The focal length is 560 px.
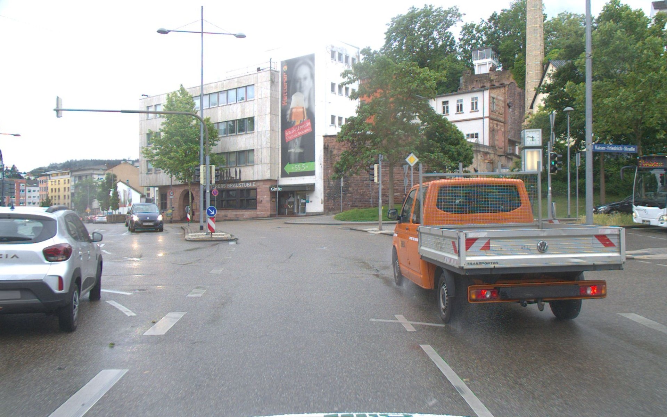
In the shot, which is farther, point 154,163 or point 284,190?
point 154,163

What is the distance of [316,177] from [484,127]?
24227 mm

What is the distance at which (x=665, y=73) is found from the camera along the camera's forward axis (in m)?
22.4

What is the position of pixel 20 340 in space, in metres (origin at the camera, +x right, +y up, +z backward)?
(-3.43, -1.39, -6.03)

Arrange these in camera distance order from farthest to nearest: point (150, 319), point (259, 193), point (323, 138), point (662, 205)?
point (259, 193) > point (323, 138) > point (662, 205) > point (150, 319)

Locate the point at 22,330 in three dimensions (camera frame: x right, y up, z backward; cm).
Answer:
(-348, -131, -617)

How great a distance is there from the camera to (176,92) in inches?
2682

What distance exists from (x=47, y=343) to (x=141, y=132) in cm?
7090

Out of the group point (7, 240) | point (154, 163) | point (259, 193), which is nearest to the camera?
point (7, 240)

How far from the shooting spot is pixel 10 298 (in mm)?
6050

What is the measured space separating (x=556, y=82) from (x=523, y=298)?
36.6 meters

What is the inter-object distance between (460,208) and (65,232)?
5.23m

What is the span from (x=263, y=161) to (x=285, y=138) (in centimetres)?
325

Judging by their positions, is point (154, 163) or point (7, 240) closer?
point (7, 240)

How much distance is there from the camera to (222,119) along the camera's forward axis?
2480 inches

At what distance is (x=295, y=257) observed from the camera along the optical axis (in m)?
16.4

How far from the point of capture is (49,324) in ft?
20.7

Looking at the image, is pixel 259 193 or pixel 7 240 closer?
pixel 7 240

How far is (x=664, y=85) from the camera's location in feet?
76.3

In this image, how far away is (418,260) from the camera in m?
8.98

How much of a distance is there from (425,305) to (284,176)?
167 feet

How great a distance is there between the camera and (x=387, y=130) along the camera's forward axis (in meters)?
41.0

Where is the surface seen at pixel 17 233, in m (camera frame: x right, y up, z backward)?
(-3.53, -0.30, -6.15)
